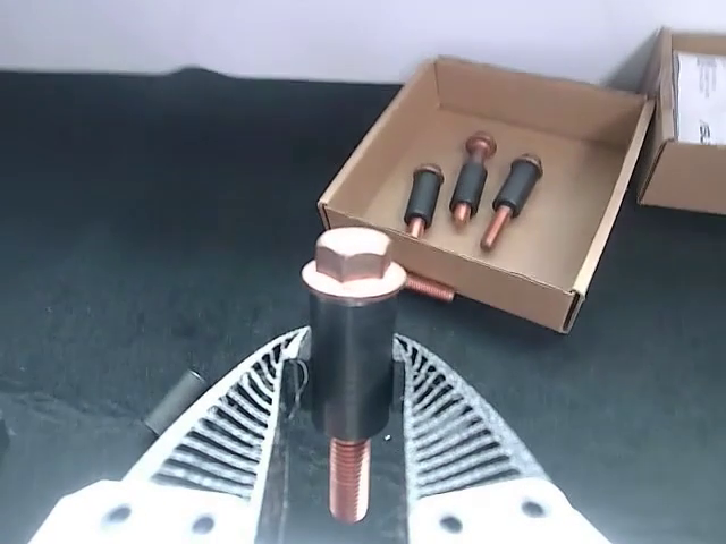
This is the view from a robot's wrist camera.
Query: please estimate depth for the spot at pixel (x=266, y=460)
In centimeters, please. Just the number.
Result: 9
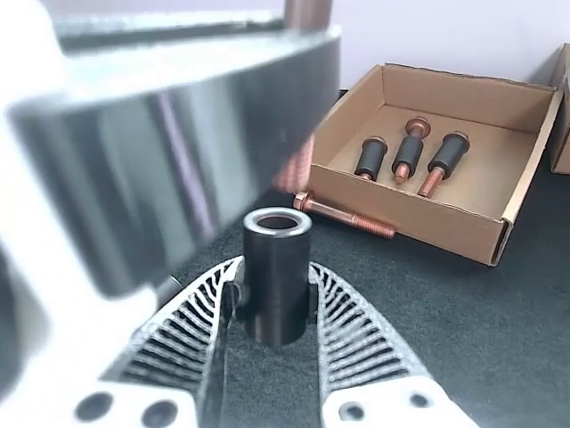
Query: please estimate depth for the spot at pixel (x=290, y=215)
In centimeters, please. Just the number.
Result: 12
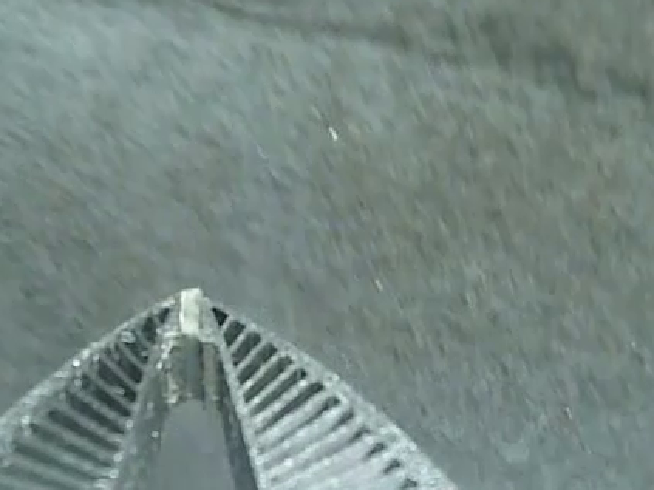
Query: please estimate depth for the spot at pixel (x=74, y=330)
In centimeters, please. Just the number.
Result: 14
